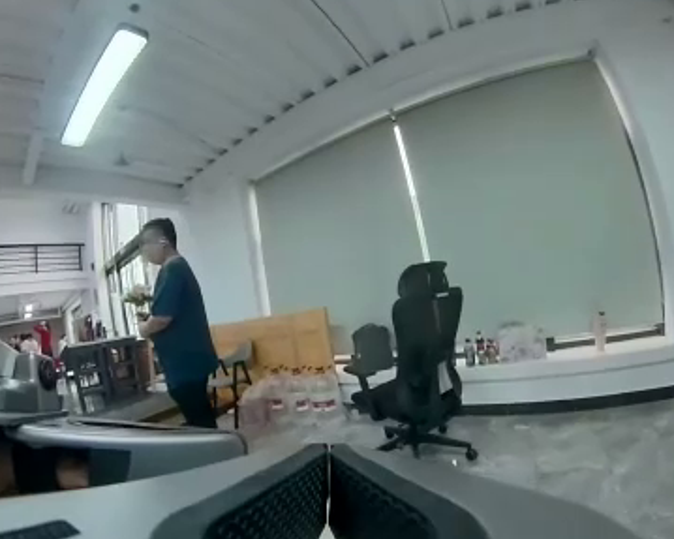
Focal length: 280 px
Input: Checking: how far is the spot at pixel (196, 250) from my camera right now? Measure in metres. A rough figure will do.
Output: 3.6 m.
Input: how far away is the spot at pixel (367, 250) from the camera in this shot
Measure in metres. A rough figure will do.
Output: 2.6 m.
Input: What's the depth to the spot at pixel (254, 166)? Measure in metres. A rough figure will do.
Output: 3.0 m.
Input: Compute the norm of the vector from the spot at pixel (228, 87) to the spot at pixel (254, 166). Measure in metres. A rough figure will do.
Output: 1.0 m.
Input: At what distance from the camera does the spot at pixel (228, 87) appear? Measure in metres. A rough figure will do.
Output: 2.1 m.
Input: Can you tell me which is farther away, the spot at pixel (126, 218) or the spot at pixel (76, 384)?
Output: The spot at pixel (126, 218).
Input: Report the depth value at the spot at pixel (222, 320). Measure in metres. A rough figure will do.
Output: 3.3 m.
